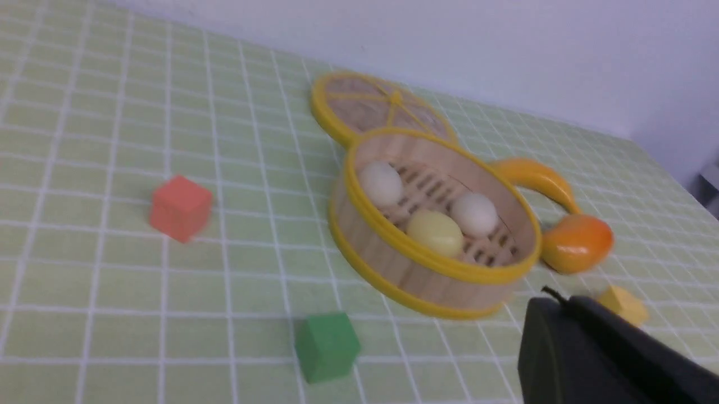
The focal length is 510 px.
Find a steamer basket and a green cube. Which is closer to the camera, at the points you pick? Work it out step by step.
Steamer basket: at (458, 288), depth ≈ 45.7 cm
Green cube: at (326, 338), depth ≈ 37.1 cm
Comparison: 37.1 < 45.7
Closer to the camera: green cube
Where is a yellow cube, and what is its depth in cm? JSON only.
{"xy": [615, 299], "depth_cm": 56.1}
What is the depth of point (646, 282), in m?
0.702
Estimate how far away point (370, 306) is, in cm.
45.7
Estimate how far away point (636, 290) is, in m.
0.676
